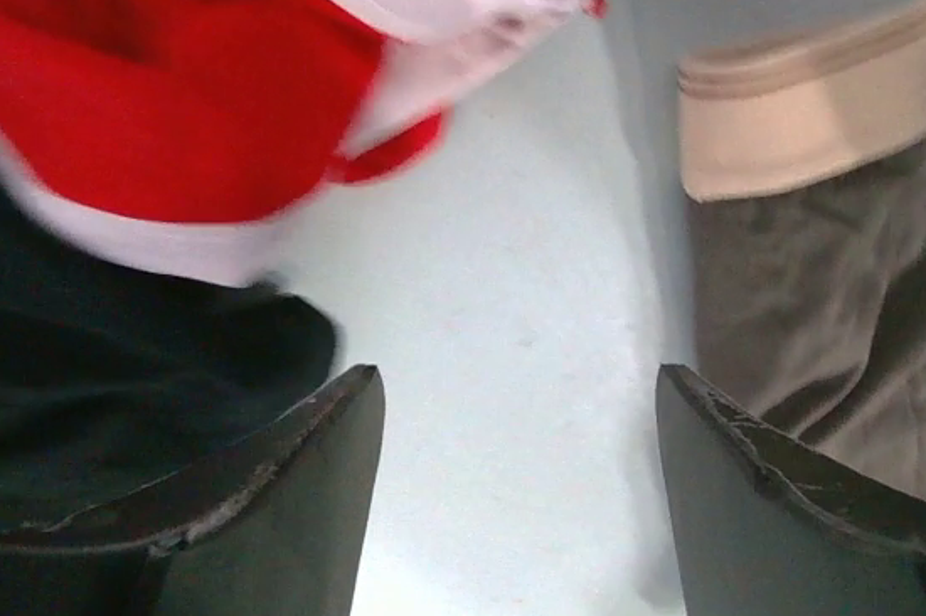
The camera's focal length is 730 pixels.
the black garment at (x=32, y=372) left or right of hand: left
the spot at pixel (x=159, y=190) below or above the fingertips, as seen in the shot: above
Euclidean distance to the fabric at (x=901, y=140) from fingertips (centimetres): 11.5
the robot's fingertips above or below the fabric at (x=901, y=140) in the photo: below
